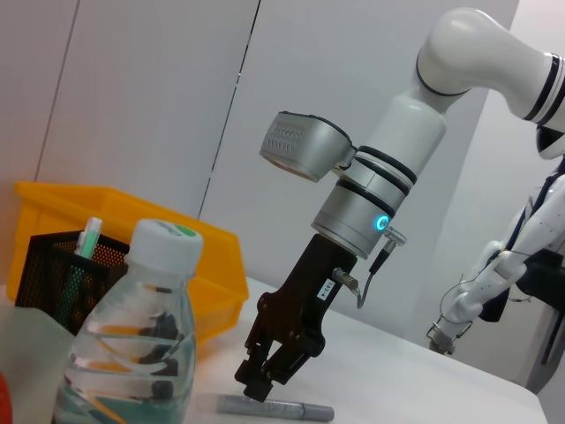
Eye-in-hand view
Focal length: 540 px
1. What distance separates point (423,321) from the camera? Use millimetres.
Estimated at 2413 millimetres.
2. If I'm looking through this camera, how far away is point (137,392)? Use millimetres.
Roughly 231 millimetres from the viewpoint.
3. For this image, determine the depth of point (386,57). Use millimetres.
846 millimetres from the camera.
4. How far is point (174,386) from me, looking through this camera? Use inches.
It's about 9.5 inches away.
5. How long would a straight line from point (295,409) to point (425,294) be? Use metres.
Straight line: 2.050 metres.
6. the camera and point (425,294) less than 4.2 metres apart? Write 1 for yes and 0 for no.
1
